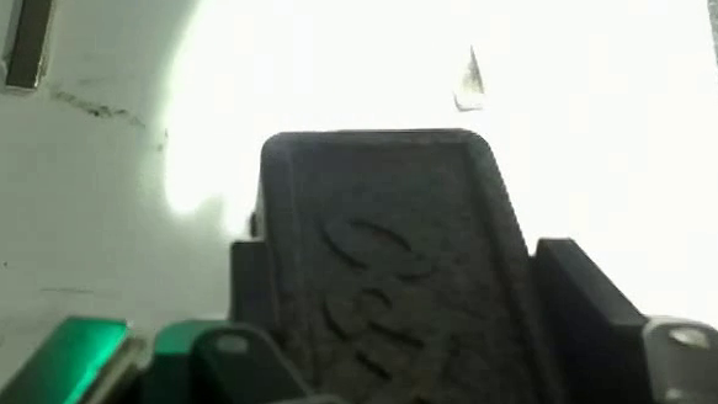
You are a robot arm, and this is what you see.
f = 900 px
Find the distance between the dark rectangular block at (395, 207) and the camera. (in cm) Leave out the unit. 17.0
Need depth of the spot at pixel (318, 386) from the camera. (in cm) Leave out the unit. 14.2
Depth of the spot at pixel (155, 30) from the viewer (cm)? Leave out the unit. 29.2
